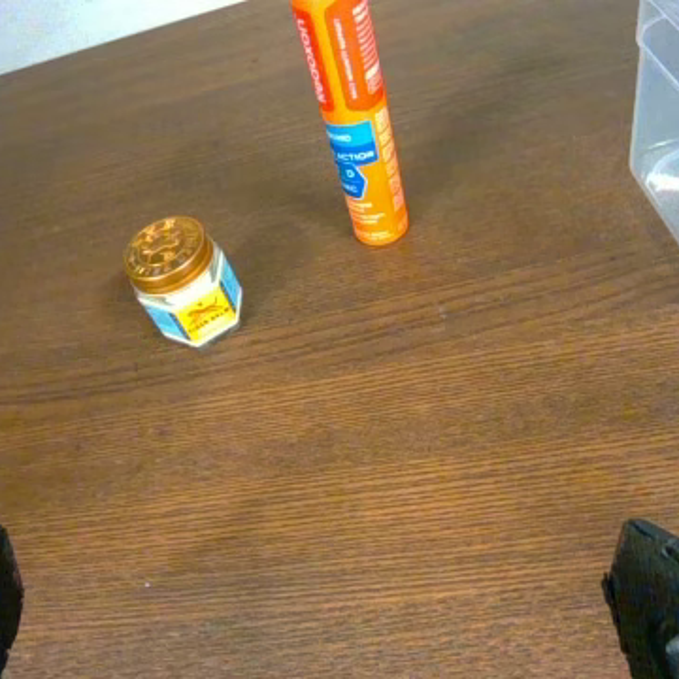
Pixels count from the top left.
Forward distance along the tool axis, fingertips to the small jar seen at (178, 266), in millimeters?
178
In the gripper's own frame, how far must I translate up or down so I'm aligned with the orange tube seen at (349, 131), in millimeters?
up 38
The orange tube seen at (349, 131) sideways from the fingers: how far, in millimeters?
right 12
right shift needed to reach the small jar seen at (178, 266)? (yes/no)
No.
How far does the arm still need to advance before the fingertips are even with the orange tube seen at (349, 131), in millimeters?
198
